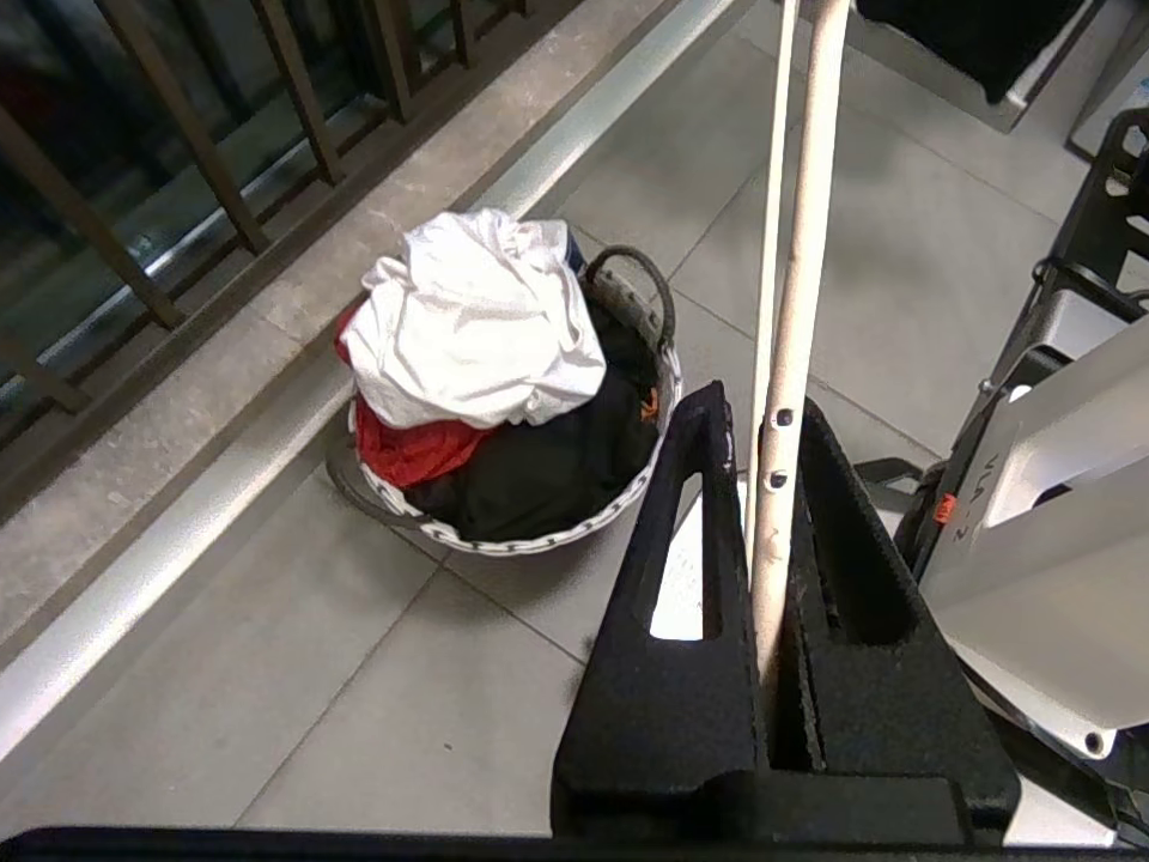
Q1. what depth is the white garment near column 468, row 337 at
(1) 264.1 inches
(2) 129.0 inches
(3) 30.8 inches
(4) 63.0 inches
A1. 3

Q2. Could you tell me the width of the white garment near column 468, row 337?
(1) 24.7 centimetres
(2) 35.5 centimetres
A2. 1

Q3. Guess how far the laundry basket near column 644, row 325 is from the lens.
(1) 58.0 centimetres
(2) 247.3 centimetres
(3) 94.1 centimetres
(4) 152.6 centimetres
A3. 3

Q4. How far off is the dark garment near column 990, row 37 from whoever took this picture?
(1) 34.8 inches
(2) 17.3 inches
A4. 1

